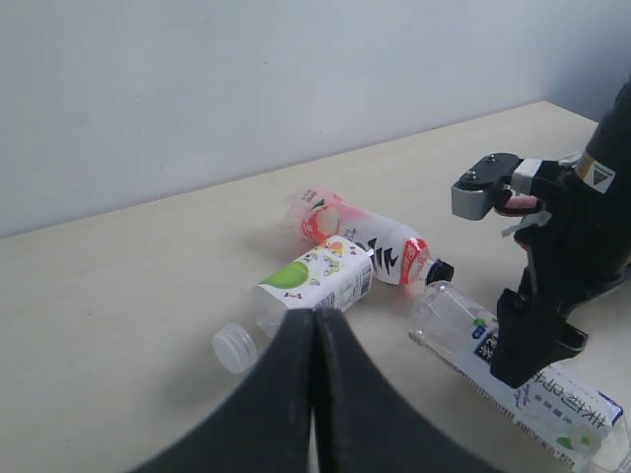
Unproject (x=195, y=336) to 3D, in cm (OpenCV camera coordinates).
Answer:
(-11.4, 11.8, 47.0)

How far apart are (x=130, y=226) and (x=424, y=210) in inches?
15.05

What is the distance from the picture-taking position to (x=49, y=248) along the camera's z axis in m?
0.568

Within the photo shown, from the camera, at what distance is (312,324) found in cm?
10.4

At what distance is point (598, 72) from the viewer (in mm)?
1036

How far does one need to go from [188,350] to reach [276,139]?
0.354 m

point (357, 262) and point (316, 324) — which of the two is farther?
point (357, 262)

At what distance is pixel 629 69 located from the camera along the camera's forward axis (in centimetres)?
108.8

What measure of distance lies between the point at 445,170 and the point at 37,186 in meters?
0.556

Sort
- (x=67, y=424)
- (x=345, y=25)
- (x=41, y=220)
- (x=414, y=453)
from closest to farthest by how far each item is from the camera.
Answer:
(x=414, y=453) → (x=67, y=424) → (x=41, y=220) → (x=345, y=25)

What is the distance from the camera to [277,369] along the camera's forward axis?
3.39 inches

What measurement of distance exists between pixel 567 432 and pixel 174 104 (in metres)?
0.527

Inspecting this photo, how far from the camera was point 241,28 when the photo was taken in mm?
597

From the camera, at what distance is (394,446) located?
0.210 feet

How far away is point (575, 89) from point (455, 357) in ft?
2.741

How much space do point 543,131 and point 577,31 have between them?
0.219 meters

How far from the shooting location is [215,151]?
26.42 inches

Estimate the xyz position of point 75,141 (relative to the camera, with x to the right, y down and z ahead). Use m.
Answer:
(-0.278, -0.086, 0.572)

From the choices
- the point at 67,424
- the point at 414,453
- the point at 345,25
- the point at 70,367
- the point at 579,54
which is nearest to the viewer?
the point at 414,453

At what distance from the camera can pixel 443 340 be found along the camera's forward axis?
1.399ft

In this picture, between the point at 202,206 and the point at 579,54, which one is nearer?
the point at 202,206

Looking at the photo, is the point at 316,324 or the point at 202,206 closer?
the point at 316,324

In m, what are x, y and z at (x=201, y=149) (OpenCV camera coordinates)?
(-0.152, -0.089, 0.659)
